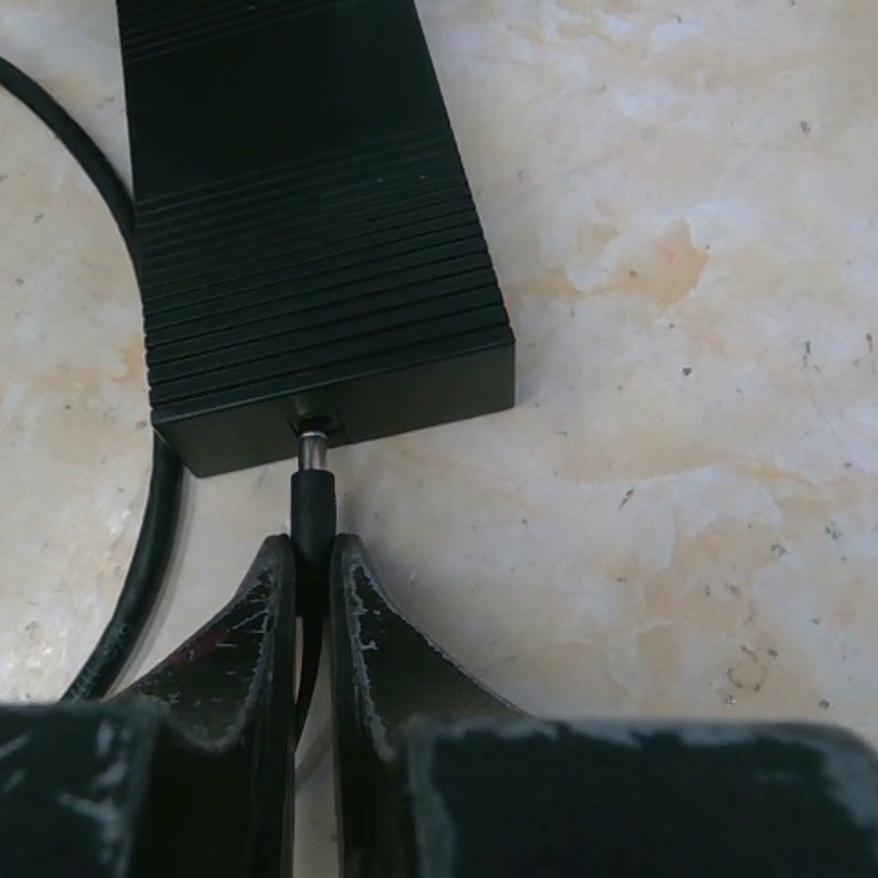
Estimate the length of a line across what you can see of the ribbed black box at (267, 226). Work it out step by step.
Actual span ≈ 6.6 cm
Edges: (134, 242), (474, 203)
Span in the image = √((474 − 134)² + (242 − 203)²) = 342 px
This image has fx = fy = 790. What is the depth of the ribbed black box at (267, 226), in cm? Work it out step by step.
Depth = focal length × actual span / span in the image = 790 × 6.6 / 342 = 15.2 cm
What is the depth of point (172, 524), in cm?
16.0
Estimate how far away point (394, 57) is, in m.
0.162
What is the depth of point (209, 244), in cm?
15.3
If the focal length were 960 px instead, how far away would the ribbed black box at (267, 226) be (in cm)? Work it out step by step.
Depth = focal length × actual span / span in the image = 960 × 6.6 / 342 = 18.5 cm
